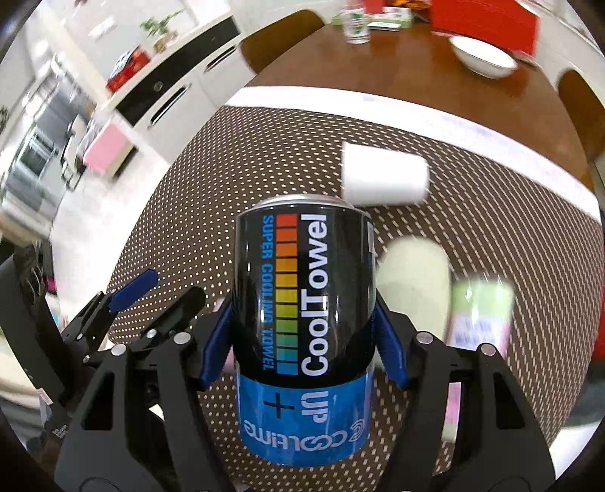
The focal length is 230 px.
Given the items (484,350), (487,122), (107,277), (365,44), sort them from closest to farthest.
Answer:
(484,350)
(487,122)
(365,44)
(107,277)

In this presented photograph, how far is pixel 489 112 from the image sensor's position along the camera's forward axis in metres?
0.270

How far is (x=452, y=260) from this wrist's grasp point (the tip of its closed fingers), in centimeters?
17.1

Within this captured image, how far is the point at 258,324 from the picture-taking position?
84mm

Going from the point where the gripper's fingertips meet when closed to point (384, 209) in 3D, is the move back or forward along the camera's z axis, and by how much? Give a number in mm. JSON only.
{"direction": "forward", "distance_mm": 126}

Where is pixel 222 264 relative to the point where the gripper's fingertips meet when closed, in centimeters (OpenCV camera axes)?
(-10.6, 0.3, 15.5)

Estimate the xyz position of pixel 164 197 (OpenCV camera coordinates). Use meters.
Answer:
(-0.262, -0.066, 0.378)

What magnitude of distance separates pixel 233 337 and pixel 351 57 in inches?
23.30

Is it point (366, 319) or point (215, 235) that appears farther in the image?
point (215, 235)

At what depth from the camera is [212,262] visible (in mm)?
289

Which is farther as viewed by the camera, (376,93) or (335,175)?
(376,93)

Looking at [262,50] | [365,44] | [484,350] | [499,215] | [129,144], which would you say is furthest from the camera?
[129,144]

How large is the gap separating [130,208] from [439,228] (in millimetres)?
2261

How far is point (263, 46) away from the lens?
0.590m

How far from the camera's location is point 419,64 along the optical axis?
0.369 metres

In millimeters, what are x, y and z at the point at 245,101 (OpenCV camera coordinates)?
(-129, -287, 443)

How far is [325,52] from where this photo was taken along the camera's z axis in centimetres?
47.5

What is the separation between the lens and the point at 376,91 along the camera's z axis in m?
0.350

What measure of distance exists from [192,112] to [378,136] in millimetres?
1149

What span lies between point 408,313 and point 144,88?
1256mm

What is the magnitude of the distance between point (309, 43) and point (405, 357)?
776 mm

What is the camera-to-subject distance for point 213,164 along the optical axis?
0.374 meters

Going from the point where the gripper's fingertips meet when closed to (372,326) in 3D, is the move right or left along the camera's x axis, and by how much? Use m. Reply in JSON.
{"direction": "right", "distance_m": 0.028}

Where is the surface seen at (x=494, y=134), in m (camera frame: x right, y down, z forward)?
(0.296, -0.155, 0.251)

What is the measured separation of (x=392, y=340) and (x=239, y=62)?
5.155ft

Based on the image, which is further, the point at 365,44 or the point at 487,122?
the point at 365,44

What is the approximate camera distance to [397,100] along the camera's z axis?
326mm
